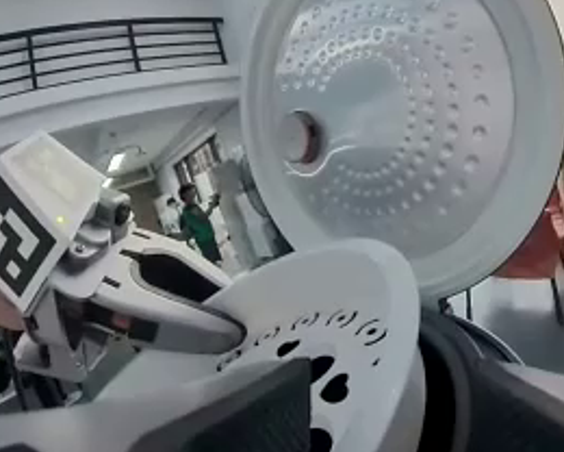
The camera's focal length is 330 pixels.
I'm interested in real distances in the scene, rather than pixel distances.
Say how far pixel x=148, y=192 is from pixel x=215, y=3. Roughly is fine. Answer in a sentence. They're about 4.2 meters apart.
How far do you reckon pixel x=562, y=368 is from pixel x=248, y=240? Roughly is fine. Answer in a sentence. I get 4.7 meters.
Could you estimate how far pixel x=248, y=240 is from the camera? Roughly is fine. Answer in a sentence. I'd say 5.3 meters.
